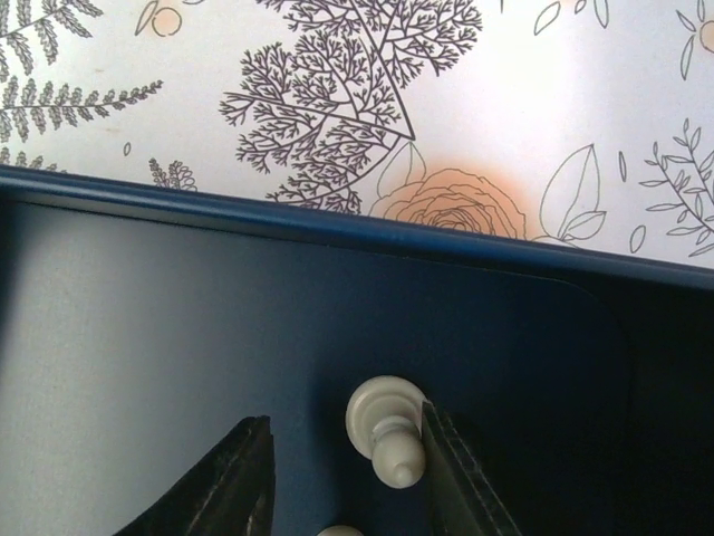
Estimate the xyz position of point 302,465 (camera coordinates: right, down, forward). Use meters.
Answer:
(-0.013, 0.046, 0.110)

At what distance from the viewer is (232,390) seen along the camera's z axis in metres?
0.110

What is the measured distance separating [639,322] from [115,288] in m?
0.121

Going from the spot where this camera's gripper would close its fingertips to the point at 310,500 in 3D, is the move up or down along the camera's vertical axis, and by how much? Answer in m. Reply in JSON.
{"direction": "down", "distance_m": 0.020}

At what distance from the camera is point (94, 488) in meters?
0.109

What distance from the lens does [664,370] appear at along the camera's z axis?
0.103m

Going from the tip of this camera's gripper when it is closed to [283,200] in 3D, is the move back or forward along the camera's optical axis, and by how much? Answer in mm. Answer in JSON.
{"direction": "forward", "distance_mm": 23}

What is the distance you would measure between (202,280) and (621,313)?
0.324 feet

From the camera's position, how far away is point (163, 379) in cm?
11.0

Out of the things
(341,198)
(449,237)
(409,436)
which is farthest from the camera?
(341,198)

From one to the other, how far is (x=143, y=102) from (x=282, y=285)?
0.058m

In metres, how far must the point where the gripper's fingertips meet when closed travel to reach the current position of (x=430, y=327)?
0.032

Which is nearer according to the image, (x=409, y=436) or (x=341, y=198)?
(x=409, y=436)

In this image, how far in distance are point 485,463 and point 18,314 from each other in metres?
0.106

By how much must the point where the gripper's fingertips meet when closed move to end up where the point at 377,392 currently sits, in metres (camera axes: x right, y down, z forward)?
(0.004, -0.007, 0.011)

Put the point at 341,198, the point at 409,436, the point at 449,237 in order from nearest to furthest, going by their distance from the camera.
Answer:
the point at 449,237, the point at 409,436, the point at 341,198

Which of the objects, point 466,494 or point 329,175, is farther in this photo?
point 329,175

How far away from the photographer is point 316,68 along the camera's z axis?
0.393 feet

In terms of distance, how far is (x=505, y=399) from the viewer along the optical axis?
0.113 meters

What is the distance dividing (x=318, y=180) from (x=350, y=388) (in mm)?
51

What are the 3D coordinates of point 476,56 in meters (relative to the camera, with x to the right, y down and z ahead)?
(0.030, -0.054, 0.122)

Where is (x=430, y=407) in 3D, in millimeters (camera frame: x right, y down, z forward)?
(14, 27, 94)

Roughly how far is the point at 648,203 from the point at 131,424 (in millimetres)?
138

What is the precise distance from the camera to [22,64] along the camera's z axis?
116 millimetres

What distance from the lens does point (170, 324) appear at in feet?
0.360

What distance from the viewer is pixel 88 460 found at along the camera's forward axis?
0.109m

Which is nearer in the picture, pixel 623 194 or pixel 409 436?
pixel 409 436
